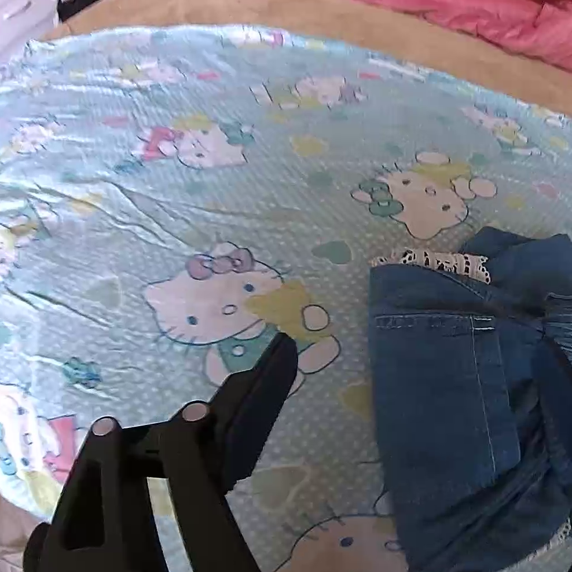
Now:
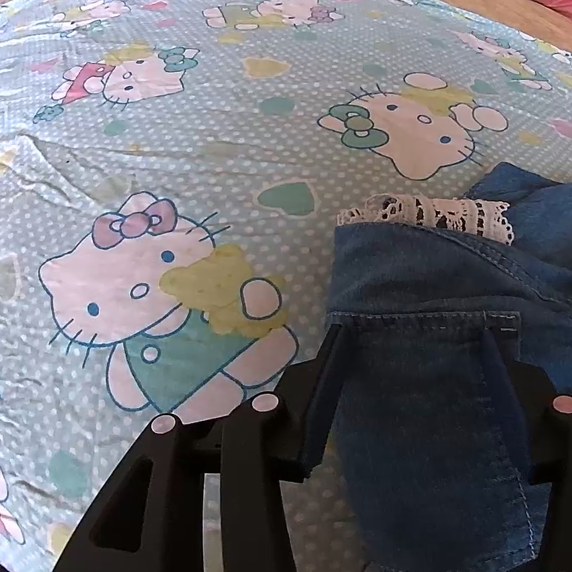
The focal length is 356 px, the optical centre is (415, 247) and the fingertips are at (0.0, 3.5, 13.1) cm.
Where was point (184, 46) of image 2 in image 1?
[240, 121]
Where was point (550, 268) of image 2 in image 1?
[513, 301]
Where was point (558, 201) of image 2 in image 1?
[526, 254]
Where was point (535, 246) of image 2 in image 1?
[506, 285]
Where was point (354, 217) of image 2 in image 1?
[383, 261]
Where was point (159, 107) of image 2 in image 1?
[229, 175]
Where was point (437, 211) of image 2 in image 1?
[437, 260]
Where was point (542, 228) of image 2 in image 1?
[512, 274]
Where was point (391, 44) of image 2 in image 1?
[406, 124]
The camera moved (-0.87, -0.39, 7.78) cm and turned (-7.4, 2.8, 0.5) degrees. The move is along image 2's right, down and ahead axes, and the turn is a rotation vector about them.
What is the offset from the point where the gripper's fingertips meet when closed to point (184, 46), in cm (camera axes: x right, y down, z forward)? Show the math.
In image 1: (240, 121)
Lens distortion: too large to triangulate
Depth by eye ≈ 19.9 cm
Right of the camera ≈ -17.8 cm
Down from the camera ≈ -15.6 cm
Offset = (right, down, depth) − fingertips = (-17.8, -15.6, 19.9) − (0.0, 3.5, 13.1) = (-17.8, -19.1, 6.8) cm
Between the fingers? no
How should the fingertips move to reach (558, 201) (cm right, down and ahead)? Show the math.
In image 1: (526, 254)
Lens distortion: too large to triangulate
Depth by eye ≈ 19.1 cm
Right of the camera ≈ 8.2 cm
Down from the camera ≈ -2.6 cm
Offset = (right, down, depth) − fingertips = (8.2, -2.6, 19.1) − (0.0, 3.5, 13.1) = (8.2, -6.1, 6.0) cm
Between the fingers? no
